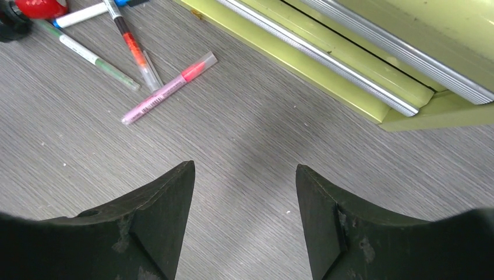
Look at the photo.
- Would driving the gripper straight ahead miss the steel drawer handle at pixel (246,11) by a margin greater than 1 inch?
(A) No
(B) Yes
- B
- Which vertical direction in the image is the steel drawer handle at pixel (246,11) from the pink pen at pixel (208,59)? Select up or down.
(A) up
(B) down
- A
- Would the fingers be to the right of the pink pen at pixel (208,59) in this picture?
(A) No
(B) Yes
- B
